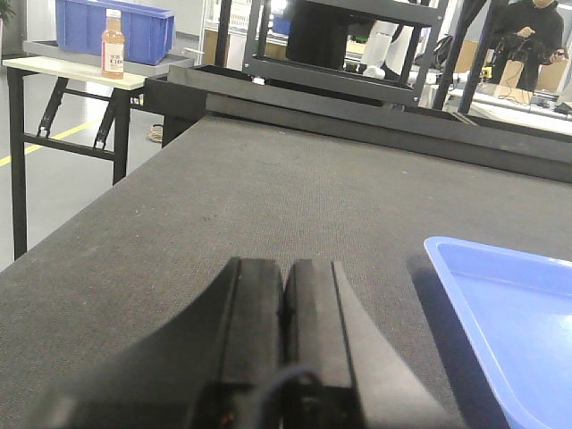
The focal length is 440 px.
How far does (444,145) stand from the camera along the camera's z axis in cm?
92.0

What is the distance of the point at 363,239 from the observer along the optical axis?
0.51m

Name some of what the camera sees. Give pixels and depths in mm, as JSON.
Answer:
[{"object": "deep blue bin", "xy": [147, 37], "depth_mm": 1303}]

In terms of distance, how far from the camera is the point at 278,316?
0.09 m

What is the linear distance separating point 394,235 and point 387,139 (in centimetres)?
43.5

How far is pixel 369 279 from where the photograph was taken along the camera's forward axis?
423 millimetres

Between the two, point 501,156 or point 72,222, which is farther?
point 501,156

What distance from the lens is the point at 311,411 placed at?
0.07 metres

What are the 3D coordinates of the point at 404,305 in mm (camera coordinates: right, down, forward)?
(113, 96, 389)

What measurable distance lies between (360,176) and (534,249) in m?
0.28

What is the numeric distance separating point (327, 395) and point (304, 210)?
489 millimetres

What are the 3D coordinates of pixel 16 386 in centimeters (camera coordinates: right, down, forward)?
(-14.1, 10.4, 24.2)

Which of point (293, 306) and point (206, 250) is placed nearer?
point (293, 306)

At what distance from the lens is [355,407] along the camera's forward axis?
0.215 feet

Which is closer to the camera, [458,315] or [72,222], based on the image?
[458,315]

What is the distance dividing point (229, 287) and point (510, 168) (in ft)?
3.17

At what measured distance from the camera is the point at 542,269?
1.477 ft

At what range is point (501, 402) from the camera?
24.9 cm
